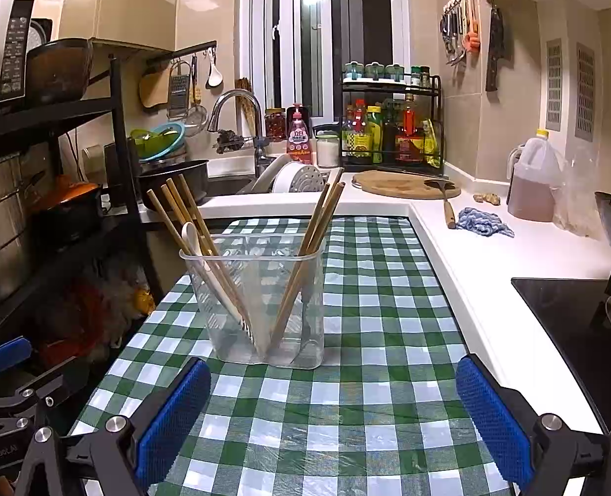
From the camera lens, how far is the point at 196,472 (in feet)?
0.715

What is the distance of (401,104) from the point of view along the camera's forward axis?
108.8cm

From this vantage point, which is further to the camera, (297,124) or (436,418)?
(297,124)

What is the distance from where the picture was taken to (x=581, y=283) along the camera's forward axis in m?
0.349

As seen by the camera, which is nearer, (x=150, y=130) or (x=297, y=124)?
(x=297, y=124)

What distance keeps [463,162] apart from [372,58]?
2.228ft

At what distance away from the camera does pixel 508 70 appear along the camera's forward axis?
24.65 inches

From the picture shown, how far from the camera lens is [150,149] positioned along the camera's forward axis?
3.659 ft

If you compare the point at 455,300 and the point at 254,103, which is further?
the point at 254,103

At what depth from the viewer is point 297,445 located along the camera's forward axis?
0.249 meters

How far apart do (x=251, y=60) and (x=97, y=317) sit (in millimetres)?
1264

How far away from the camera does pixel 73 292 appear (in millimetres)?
656

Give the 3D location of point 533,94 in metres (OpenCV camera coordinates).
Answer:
(0.664, -0.491, 0.634)

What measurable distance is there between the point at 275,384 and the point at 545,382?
0.299 m

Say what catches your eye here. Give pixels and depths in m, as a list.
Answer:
- pale spoon (190, 235): 0.310 m

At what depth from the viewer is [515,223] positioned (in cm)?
61.5

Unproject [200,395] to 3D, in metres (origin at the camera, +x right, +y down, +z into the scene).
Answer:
(-0.039, 0.052, 0.096)

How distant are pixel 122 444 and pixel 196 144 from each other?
1.464m
